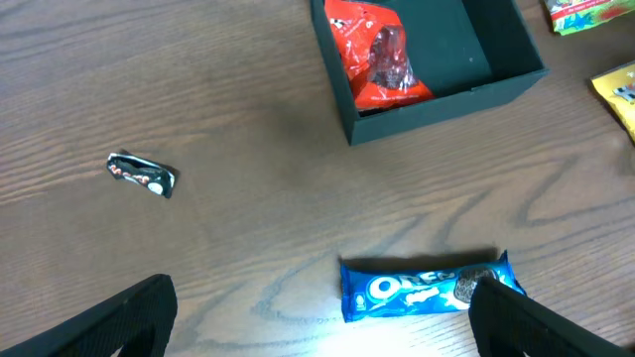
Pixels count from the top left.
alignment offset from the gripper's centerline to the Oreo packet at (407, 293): 8.5 centimetres right; 16.4 centimetres down
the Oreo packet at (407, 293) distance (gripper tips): 24.4 centimetres
